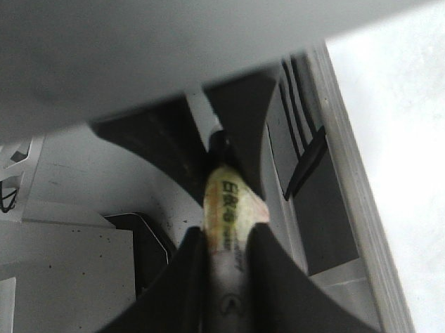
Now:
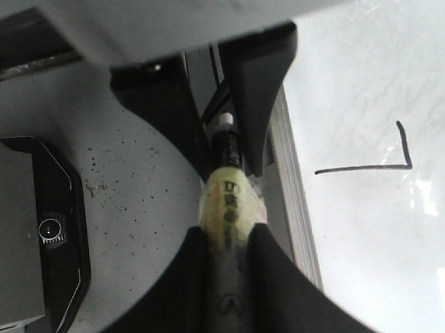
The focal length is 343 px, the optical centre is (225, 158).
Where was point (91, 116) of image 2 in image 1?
hidden
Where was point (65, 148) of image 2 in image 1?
[163, 222]
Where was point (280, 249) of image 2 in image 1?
on the gripper
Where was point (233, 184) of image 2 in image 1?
moved
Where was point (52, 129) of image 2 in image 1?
[152, 204]
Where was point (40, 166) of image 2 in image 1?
[140, 242]
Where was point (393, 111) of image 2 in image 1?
out of view
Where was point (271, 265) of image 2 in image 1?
on the gripper
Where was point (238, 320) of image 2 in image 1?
on the gripper
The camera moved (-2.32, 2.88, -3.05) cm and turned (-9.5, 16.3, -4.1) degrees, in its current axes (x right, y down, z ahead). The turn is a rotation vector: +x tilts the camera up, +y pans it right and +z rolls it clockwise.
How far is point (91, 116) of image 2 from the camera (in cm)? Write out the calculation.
In image 1: hidden, so can't triangulate
Estimated depth ~ 106.6 cm
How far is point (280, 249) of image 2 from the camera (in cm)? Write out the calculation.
In image 1: it moves with the camera, so can't triangulate
Estimated depth ~ 9.4 cm
